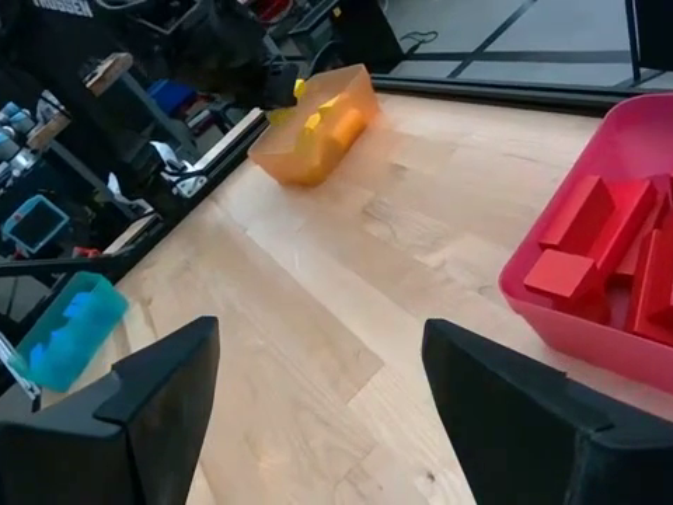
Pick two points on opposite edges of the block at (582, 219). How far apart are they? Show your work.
Actual size ≈ 3.0 cm
Opposite edges: (561, 206), (599, 229)
Size in pixels = √((599 − 561)² + (229 − 206)²) = 44 px
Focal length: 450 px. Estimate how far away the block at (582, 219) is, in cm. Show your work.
Distance from the camera = focal length × actual size / size in pixels = 450 × 3.0 / 44 = 30.7 cm
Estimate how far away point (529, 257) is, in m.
0.29
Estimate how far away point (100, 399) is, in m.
0.06
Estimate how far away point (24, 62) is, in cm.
62.2
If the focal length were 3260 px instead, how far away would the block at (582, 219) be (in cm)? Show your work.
Distance from the camera = focal length × actual size / size in pixels = 3260 × 3.0 / 44 = 222.3 cm
